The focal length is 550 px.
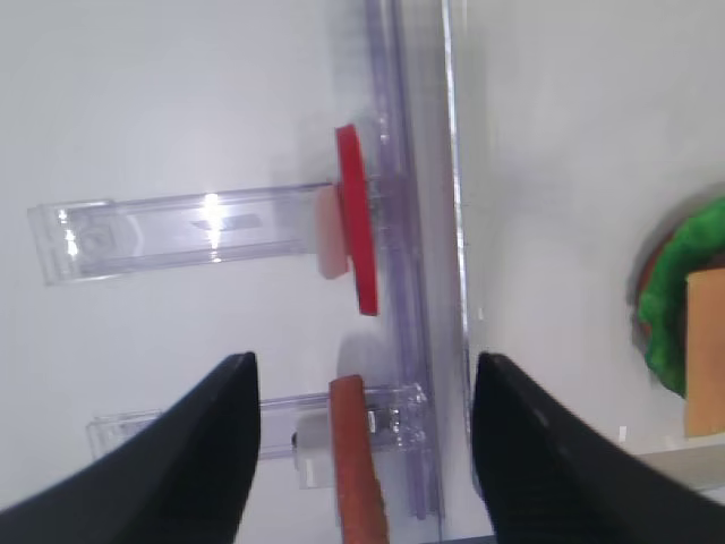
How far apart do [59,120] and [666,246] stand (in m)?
0.297

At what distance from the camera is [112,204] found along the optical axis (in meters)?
0.273

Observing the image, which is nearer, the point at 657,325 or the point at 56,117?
the point at 56,117

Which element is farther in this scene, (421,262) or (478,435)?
(421,262)

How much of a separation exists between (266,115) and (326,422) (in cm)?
15.8

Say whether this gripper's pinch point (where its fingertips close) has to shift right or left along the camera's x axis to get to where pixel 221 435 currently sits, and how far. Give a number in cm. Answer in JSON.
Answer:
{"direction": "left", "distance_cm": 2.4}

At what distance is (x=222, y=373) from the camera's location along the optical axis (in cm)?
10.4

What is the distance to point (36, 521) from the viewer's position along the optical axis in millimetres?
61

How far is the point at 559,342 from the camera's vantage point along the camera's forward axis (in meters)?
0.308

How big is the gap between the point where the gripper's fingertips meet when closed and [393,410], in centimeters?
19.9

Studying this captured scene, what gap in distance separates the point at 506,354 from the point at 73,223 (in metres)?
0.235

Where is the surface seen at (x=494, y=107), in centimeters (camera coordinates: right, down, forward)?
(6.4, -6.9, 27.5)

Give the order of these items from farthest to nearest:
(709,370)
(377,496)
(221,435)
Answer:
(709,370) > (377,496) > (221,435)

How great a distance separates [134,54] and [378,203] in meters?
0.134

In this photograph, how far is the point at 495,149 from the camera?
0.280 meters

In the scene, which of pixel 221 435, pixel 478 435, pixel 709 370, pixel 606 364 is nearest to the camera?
pixel 221 435

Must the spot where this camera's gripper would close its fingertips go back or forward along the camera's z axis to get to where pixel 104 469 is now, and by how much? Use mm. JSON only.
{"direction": "back", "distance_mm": 47}

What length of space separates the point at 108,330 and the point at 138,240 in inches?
2.00

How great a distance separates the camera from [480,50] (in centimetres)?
26.8

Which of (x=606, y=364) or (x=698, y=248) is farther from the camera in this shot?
(x=606, y=364)

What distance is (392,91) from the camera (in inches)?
10.58

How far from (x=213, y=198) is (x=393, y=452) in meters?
0.174

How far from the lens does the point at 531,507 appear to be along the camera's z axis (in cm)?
8.6

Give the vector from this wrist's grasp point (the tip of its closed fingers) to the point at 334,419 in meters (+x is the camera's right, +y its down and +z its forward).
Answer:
(-0.013, 0.045, 0.115)

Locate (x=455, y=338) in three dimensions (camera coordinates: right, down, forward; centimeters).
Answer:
(5.0, 4.9, 30.2)

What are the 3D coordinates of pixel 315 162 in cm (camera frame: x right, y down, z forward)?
(-2.4, -4.2, 27.5)

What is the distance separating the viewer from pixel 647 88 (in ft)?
0.909
